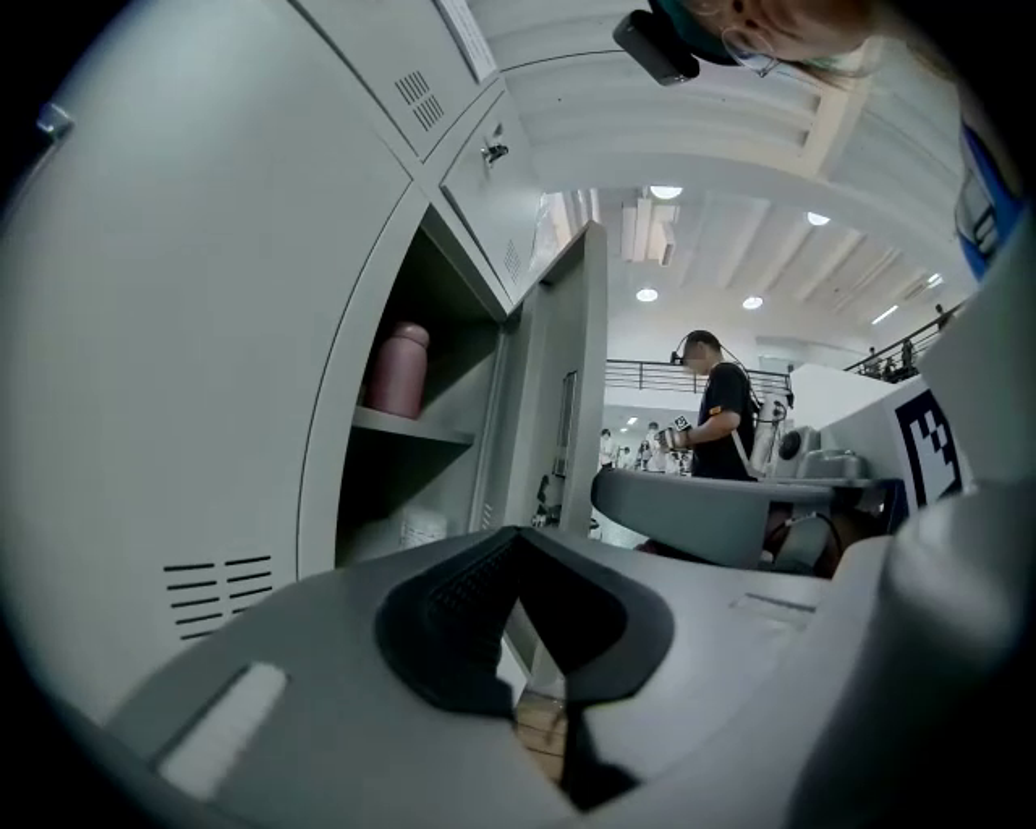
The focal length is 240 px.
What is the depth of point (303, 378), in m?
0.122
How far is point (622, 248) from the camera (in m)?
4.127
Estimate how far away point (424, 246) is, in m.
0.247
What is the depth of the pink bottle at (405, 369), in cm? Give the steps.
True size ~ 6.9 cm
Edges: (376, 362), (425, 374)
Size in pixels = sqrt((425 - 376)**2 + (374 - 362)**2) = 50 px
Distance = focal length * true size / size in pixels = 240 * 6.9 / 50 = 33.1 cm
